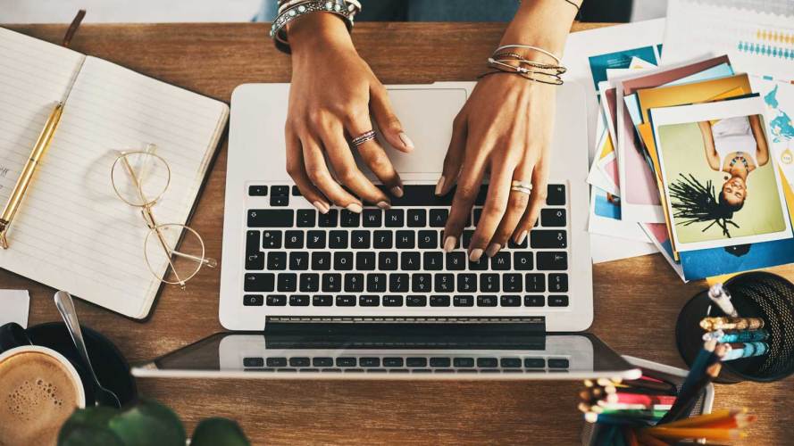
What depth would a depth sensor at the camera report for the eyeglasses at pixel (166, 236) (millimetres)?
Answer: Approximately 622 millimeters
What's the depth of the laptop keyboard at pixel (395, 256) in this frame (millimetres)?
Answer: Approximately 601 millimeters
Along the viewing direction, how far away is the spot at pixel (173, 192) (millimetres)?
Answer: Approximately 629 millimeters
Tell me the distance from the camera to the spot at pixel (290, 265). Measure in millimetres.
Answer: Approximately 605 millimeters
